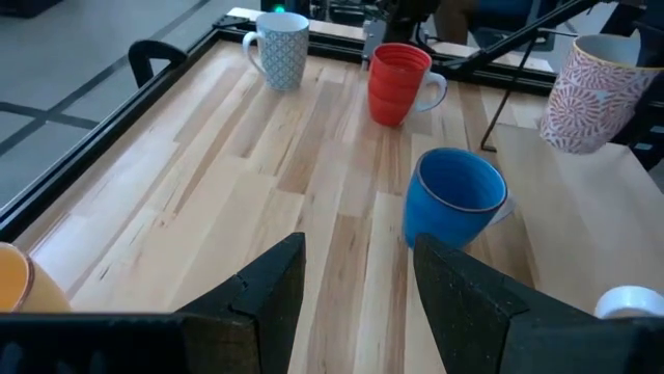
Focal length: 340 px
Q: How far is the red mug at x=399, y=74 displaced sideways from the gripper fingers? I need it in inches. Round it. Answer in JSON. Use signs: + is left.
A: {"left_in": -3}
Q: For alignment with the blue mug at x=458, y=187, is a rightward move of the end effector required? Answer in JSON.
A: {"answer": true}
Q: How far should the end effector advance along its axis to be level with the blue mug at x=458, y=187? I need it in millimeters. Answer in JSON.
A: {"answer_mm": 250}
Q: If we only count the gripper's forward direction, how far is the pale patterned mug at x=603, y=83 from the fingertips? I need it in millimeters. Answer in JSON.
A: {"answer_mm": 237}
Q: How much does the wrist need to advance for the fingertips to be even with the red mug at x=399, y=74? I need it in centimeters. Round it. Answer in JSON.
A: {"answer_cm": 39}
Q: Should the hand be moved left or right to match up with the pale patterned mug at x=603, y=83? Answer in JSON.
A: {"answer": "right"}
